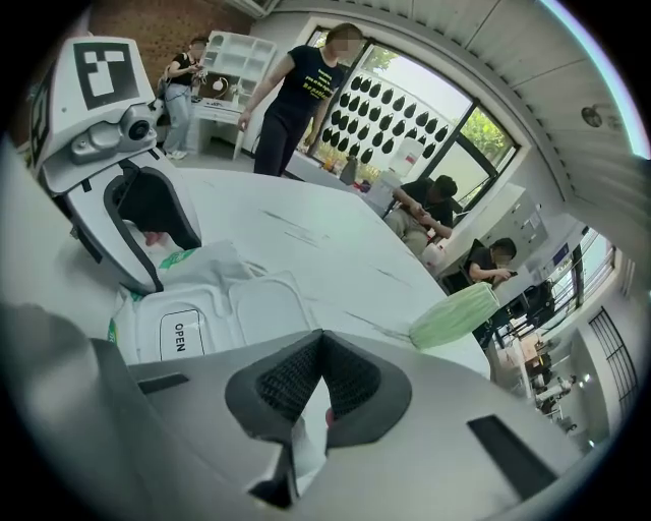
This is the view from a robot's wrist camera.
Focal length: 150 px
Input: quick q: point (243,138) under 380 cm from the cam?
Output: yes
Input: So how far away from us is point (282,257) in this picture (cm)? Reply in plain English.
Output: The estimated depth of point (282,257) from the camera is 20.3 cm.
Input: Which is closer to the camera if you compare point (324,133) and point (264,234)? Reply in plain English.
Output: Of point (324,133) and point (264,234), nearest the camera position is point (264,234).
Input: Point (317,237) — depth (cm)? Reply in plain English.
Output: The distance from the camera to point (317,237) is 26.7 cm.
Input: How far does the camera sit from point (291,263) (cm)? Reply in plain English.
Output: Along the camera's viewing axis, point (291,263) is 20.4 cm out.
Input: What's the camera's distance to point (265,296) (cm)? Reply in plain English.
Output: The camera is separated from point (265,296) by 15.3 cm.
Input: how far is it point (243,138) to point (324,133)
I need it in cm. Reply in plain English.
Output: The distance of point (243,138) from point (324,133) is about 141.8 cm.
